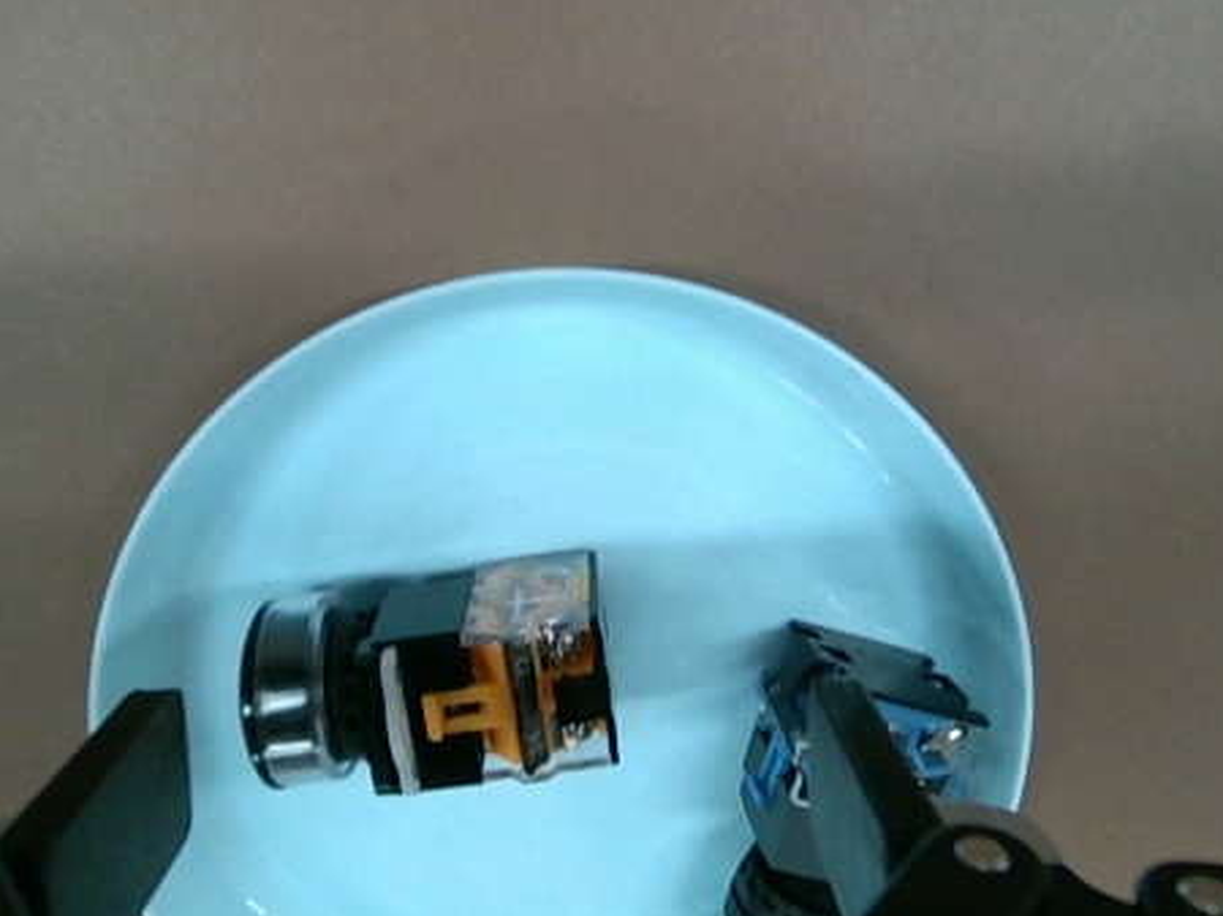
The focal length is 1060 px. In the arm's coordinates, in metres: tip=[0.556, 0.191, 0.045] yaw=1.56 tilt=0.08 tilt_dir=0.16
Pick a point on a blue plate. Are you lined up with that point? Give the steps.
Blue plate: at (512, 381)
Where the gripper would land: (511, 637)
Gap right in the image ≈ 0.001 m
Gap up in the image ≈ 0.039 m
Image right, in the arm's axes = (cos(yaw), sin(yaw)) = (cos(1.56), sin(1.56)) = (0.011, 1.000)
Image up, in the arm's axes = (-sin(yaw), cos(yaw)) = (-1.000, 0.011)
Move = gap right × image right + gap up × image up = 0.001 × (0.011, 1.000) + 0.039 × (-1.000, 0.011) = (-0.039, 0.001) m
Goal = tip + move = (0.556, 0.191) + (-0.039, 0.001) = (0.517, 0.192) m
Length of the move = √((-0.039)² + 0.001²) = 0.039 m
Lined up (within 0.02 m)? 0.039 ≥ 0.02, so no
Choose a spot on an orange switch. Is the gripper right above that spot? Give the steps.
Orange switch: at (468, 678)
Where the gripper would land: (511, 637)
Gap right in the image ≈ -0.007 m
Gap up in the image ≈ -0.007 m
Image right, in the arm's axes = (cos(yaw), sin(yaw)) = (cos(1.56), sin(1.56)) = (0.011, 1.000)
Image up, in the arm's axes = (-sin(yaw), cos(yaw)) = (-1.000, 0.011)
Move = gap right × image right + gap up × image up = -0.007 × (0.011, 1.000) + (-0.007) × (-1.000, 0.011) = (0.007, -0.007) m
Goal = tip + move = (0.556, 0.191) + (0.007, -0.007) = (0.563, 0.184) m
Length of the move = √(0.007² + (-0.007)²) = 0.010 m
Lined up (within 0.02 m)? 0.010 < 0.02, so yes
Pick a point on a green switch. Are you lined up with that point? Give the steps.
Green switch: at (781, 824)
Where the gripper would land: (511, 637)
Gap right in the image ≈ 0.050 m
Gap up in the image ≈ -0.042 m
Image right, in the arm's axes = (cos(yaw), sin(yaw)) = (cos(1.56), sin(1.56)) = (0.011, 1.000)
Image up, in the arm's axes = (-sin(yaw), cos(yaw)) = (-1.000, 0.011)
Move = gap right × image right + gap up × image up = 0.050 × (0.011, 1.000) + (-0.042) × (-1.000, 0.011) = (0.043, 0.050) m
Goal = tip + move = (0.556, 0.191) + (0.043, 0.050) = (0.599, 0.241) m
Length of the move = √(0.043² + 0.050²) = 0.066 m
Lined up (within 0.02 m)? 0.066 ≥ 0.02, so no
